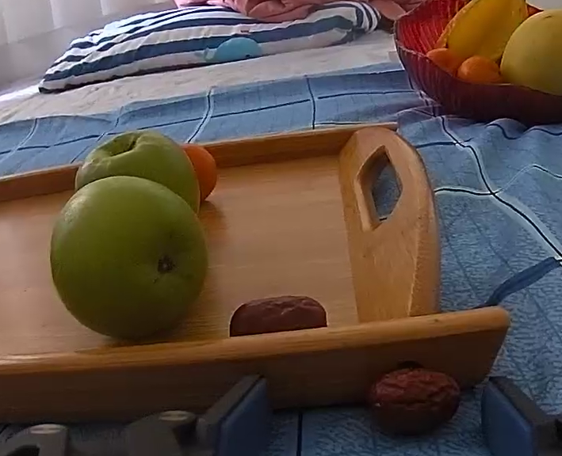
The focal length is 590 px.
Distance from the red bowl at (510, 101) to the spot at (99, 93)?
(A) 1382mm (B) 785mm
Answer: B
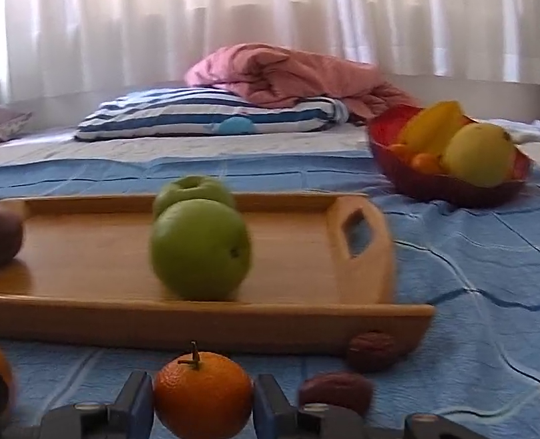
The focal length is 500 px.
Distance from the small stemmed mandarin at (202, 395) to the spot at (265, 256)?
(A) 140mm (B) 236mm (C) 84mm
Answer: B
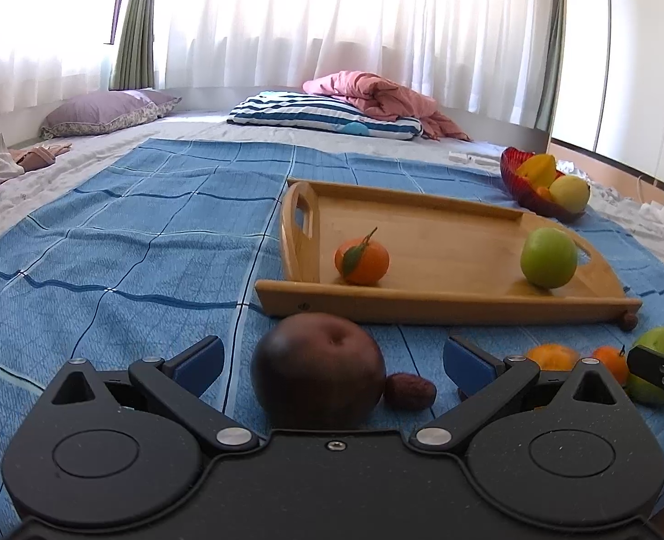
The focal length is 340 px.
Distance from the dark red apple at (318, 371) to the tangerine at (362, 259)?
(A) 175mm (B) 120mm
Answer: B
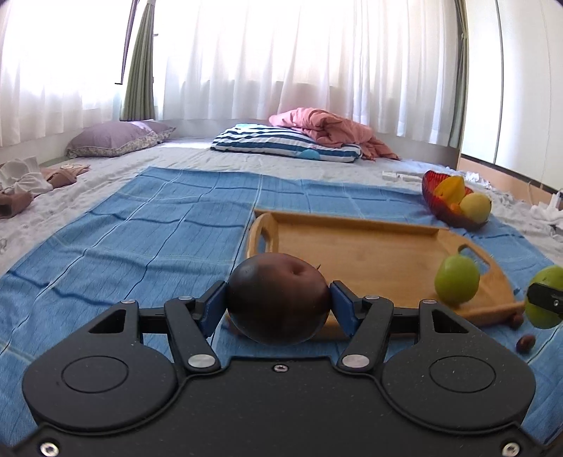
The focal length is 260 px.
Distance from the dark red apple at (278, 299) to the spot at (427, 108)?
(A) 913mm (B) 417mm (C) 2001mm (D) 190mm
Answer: C
